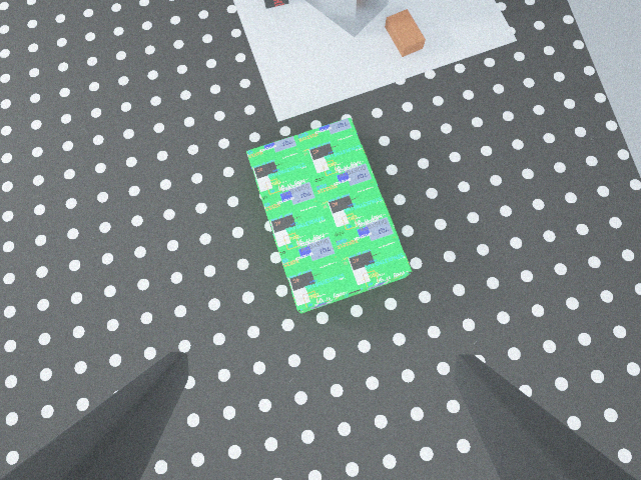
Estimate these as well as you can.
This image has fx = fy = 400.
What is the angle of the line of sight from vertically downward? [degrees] 13
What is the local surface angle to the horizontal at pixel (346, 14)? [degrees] 90
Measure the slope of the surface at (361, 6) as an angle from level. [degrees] 90
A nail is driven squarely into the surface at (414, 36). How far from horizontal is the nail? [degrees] 89
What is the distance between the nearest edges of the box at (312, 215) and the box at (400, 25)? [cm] 13.7
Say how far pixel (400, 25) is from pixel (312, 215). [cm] 29.8
